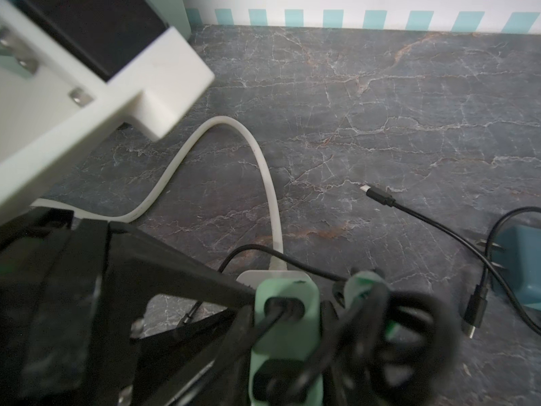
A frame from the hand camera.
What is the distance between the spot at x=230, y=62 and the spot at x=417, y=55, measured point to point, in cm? About 24 centimeters.
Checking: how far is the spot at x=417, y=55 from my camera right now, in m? About 0.26 meters.
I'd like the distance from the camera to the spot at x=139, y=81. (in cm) About 8 centimeters.
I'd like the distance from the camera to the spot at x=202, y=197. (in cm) About 21 centimeters.
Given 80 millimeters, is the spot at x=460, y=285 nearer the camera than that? No.
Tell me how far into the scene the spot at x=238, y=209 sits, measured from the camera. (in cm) About 20 centimeters.
